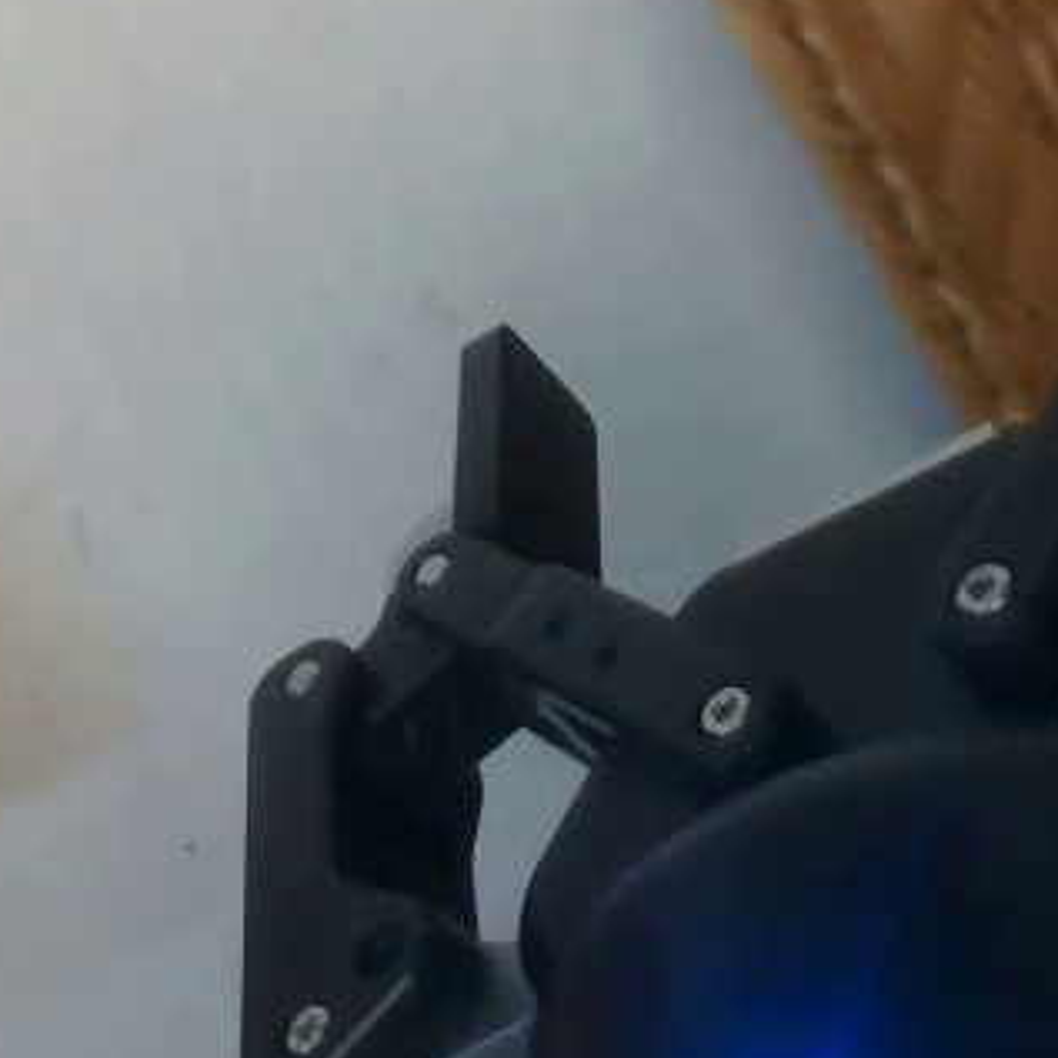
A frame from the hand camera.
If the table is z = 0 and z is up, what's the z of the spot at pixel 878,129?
~2.6 in.
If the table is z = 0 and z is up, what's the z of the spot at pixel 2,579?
~0.0 in.
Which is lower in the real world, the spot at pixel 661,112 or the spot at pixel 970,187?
The spot at pixel 661,112.
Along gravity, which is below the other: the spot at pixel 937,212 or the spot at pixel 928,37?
The spot at pixel 928,37.
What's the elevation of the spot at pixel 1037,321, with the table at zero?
~2.0 in.
